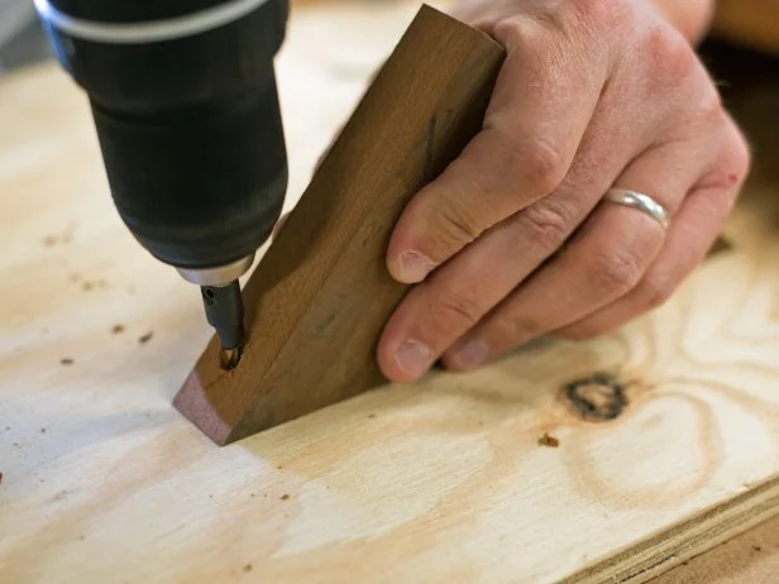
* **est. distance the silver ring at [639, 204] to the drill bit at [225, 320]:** 13 cm
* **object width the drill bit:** 1 cm
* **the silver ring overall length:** 2 cm
